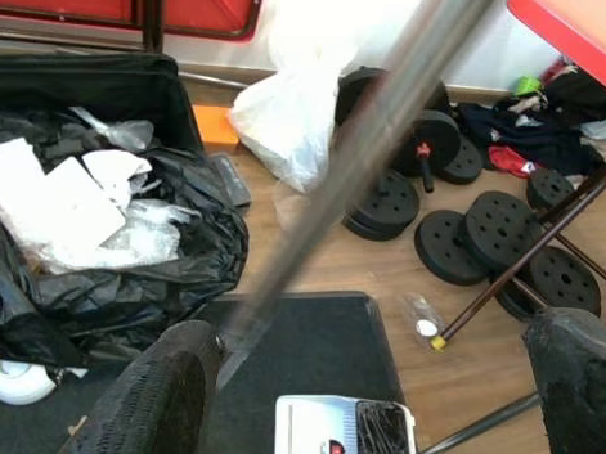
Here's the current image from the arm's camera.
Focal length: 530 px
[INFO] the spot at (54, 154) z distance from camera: 815 millimeters
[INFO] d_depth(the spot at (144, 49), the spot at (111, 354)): 232 millimeters
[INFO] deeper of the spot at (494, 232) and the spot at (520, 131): The spot at (520, 131)
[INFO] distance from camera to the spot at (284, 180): 1120 millimeters
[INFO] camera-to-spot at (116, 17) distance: 1007 millimeters
